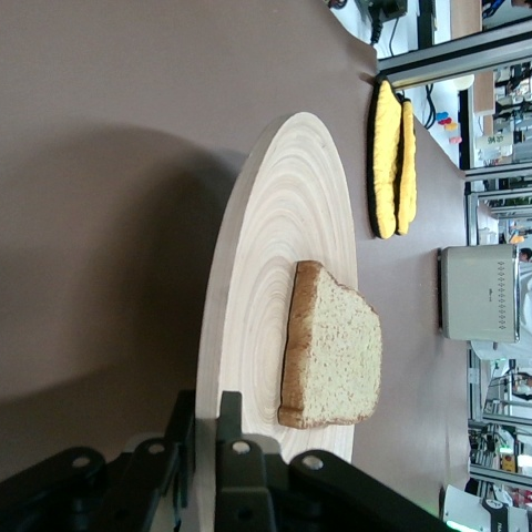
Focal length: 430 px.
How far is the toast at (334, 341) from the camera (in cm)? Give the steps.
Real span ≈ 10.2 cm
Edges: (325, 426), (341, 285)
Span in the image = sqrt((341 - 325)^2 + (426 - 285)^2) = 142 px
Distance = focal length * real span / span in the image = 430 * 10.2 / 142 = 30.9 cm
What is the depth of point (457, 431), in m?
1.38
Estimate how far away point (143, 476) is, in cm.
10.3
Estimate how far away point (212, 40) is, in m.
0.31
